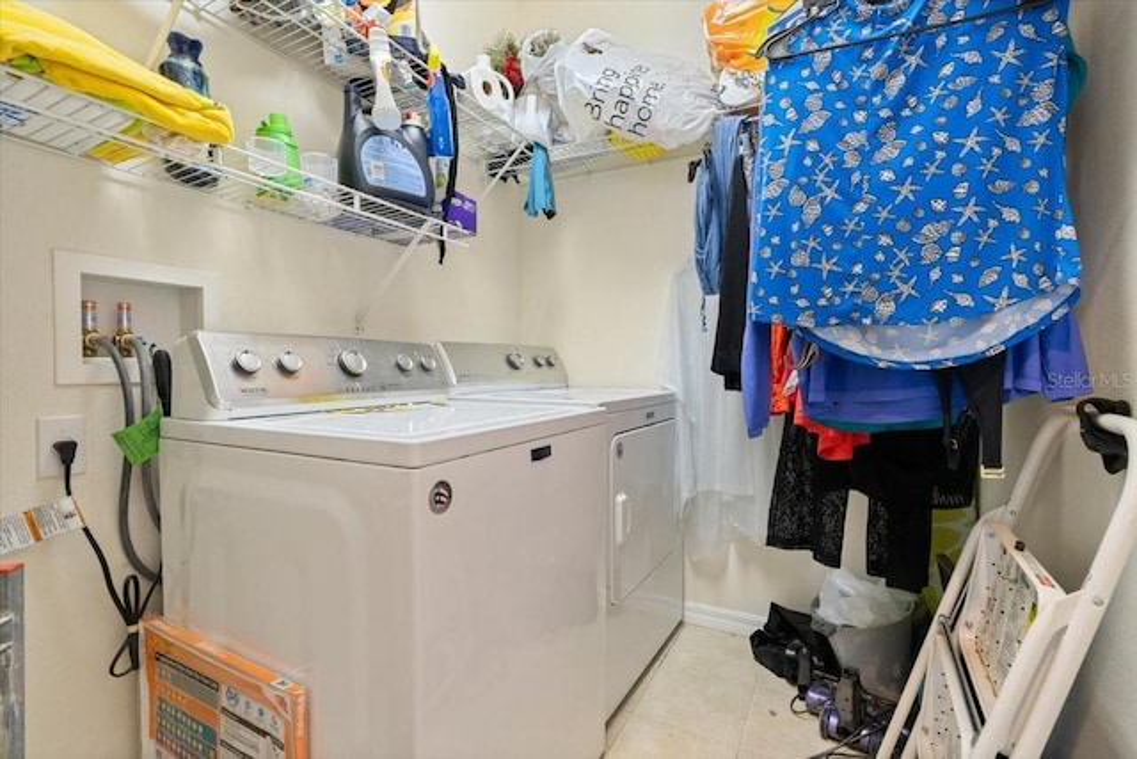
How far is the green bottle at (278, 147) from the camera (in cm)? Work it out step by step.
Edges: (273, 112), (281, 192)
Physical size ≈ 20.7 cm
Size in the image = √((281 - 273)² + (192 - 112)²) = 80 px
Focal length ≈ 500 px
Distance = focal length × physical size / size in the image = 500 × 20.7 / 80 = 129.4 cm
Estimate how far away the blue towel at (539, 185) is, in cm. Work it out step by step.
Edges: (543, 145), (535, 217)
Physical size ≈ 29.0 cm
Size in the image = √((543 - 535)² + (217 - 145)²) = 72 px
Distance = focal length × physical size / size in the image = 500 × 29.0 / 72 = 201.4 cm
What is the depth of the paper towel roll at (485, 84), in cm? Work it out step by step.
Edges: (469, 67), (511, 120)
Physical size ≈ 25.3 cm
Size in the image = √((511 - 469)² + (120 - 67)²) = 68 px
Distance = focal length × physical size / size in the image = 500 × 25.3 / 68 = 186.0 cm
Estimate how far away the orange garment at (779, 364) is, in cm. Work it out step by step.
Edges: (780, 325), (780, 415)
Physical size ≈ 26.1 cm
Size in the image = 415 - 325 = 90 px
Distance = focal length × physical size / size in the image = 500 × 26.1 / 90 = 145.0 cm
